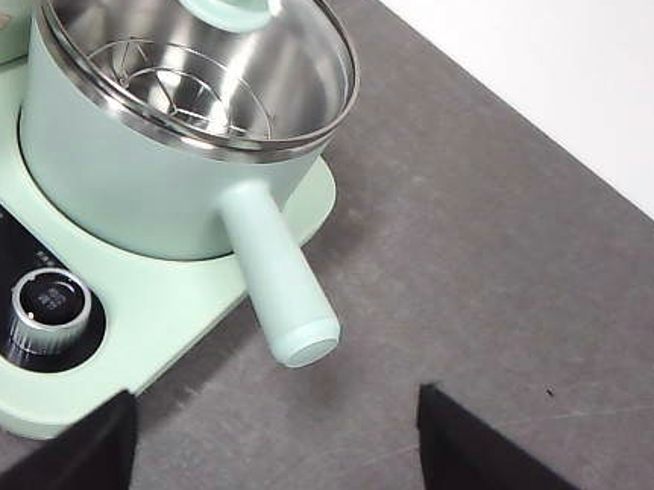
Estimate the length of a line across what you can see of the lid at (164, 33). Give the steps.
Actual span ≈ 15.8 cm
Edges: (39, 16), (355, 61)
Span in the image = √((355 - 39)² + (61 - 16)²) = 319 px
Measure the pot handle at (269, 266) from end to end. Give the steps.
Actual span ≈ 8.7 cm
Edges: (230, 187), (316, 359)
Span in the image = √((316 - 230)² + (359 - 187)²) = 192 px
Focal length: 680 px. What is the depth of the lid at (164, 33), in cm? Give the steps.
Depth = focal length · actual span / span in the image = 680 · 15.8 / 319 = 33.7 cm
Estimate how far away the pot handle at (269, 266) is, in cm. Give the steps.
Depth = focal length · actual span / span in the image = 680 · 8.7 / 192 = 30.8 cm
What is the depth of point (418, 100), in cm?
64.2
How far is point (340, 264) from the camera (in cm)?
48.1
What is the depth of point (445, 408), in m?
0.110
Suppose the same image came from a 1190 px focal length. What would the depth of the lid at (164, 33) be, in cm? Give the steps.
Depth = focal length · actual span / span in the image = 1190 · 15.8 / 319 = 58.9 cm
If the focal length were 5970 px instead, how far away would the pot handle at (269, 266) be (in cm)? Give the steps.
Depth = focal length · actual span / span in the image = 5970 · 8.7 / 192 = 270.5 cm
